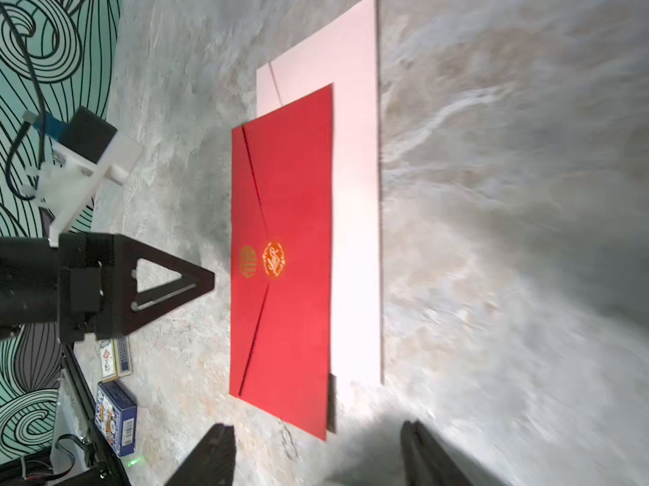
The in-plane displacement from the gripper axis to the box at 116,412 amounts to 25.4cm to the left and 24.3cm down.
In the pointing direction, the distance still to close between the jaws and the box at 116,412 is 20.5cm.
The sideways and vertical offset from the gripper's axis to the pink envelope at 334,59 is 1.3cm to the right and 11.3cm up.
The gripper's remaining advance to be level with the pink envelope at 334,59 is 17.4cm.
